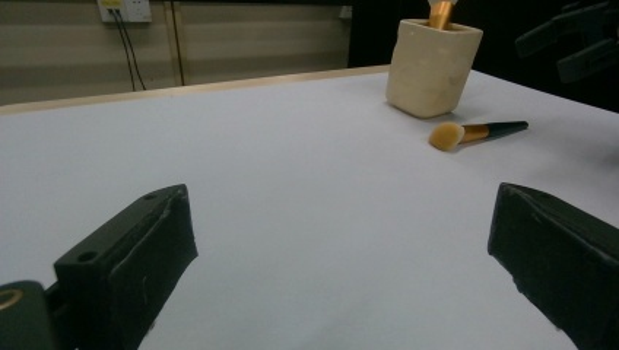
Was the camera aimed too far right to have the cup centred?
no
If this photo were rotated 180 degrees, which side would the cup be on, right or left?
left
